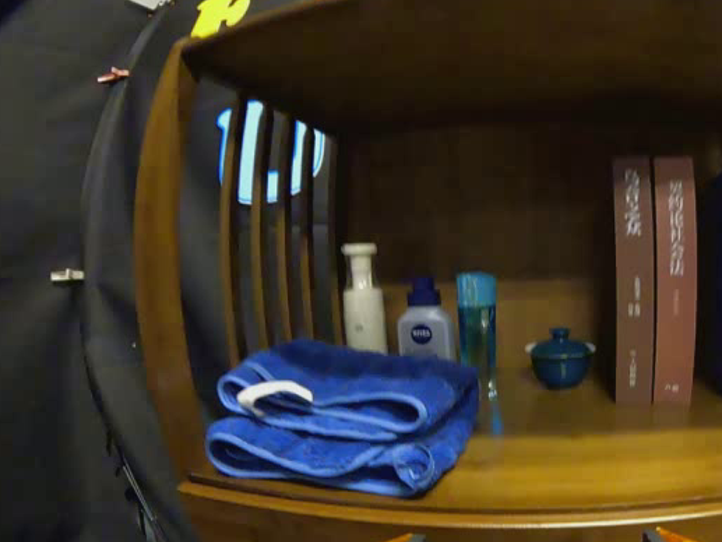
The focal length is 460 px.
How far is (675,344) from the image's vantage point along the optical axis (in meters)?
0.338

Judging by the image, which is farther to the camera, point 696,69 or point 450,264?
point 450,264

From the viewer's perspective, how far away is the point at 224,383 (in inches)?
12.51

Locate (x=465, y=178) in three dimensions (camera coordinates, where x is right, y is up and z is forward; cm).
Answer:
(12.8, 14.1, 58.0)

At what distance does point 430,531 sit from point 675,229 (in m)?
0.353

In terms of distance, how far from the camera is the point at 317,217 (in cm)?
60.3

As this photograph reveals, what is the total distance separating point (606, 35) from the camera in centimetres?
28.6

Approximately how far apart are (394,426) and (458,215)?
1.247ft

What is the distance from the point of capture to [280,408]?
304 millimetres

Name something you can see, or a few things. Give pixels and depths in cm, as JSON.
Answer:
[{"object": "tall blue bottle", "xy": [475, 320], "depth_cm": 44.1}, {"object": "dark lidded cup", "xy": [560, 359], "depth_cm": 41.4}, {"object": "folded blue towel", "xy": [345, 415], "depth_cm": 28.7}, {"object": "white bottle", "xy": [363, 299], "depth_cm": 48.6}]

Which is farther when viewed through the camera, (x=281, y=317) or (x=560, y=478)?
(x=281, y=317)

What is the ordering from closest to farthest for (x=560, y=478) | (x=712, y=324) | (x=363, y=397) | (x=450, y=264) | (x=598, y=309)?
(x=560, y=478), (x=363, y=397), (x=712, y=324), (x=598, y=309), (x=450, y=264)

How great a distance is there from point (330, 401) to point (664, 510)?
226 mm

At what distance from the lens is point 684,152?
472 mm

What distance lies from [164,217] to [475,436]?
0.307 m

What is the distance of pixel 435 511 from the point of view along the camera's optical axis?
225mm

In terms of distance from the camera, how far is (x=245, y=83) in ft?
1.324

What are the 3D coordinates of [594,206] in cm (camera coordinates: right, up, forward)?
(28.1, 10.3, 51.5)
